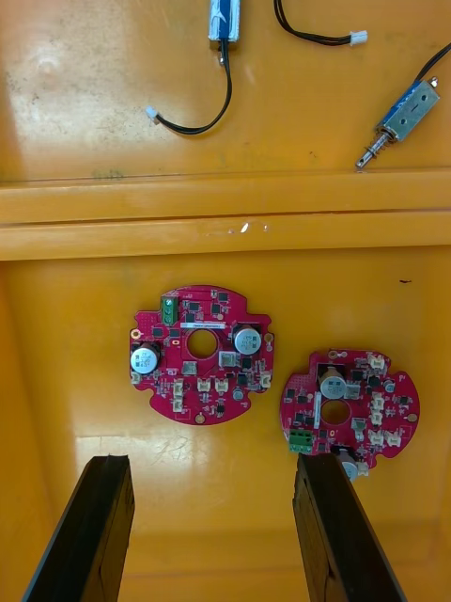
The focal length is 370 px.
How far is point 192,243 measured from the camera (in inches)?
6.36

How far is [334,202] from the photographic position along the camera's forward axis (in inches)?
6.24

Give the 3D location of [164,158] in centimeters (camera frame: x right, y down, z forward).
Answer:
(-3.0, -7.7, 21.3)

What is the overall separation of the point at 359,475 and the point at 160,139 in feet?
0.827

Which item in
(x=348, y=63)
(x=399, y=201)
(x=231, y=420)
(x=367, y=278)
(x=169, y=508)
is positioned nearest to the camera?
(x=399, y=201)

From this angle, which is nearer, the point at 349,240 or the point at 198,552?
the point at 349,240

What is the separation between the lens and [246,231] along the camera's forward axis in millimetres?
161

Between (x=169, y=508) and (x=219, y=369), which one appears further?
(x=169, y=508)

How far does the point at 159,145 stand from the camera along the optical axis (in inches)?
8.33

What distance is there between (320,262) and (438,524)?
0.239m

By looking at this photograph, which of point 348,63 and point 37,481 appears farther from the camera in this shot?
point 37,481

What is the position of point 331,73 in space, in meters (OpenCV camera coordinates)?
(0.064, -0.121, 0.203)

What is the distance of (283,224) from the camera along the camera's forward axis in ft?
0.526

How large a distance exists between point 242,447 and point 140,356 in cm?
11.0

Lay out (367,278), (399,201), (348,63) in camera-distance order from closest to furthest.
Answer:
(399,201) → (348,63) → (367,278)

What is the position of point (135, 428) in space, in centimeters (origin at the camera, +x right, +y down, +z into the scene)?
(-5.8, 9.8, 26.3)

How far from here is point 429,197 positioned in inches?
6.24

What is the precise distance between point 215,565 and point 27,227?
299 mm

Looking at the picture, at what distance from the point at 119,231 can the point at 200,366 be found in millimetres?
112

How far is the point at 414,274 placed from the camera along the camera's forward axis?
0.235 meters

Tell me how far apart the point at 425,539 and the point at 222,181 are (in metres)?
0.327

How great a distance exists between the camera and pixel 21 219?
158 millimetres

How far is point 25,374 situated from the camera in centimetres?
25.1
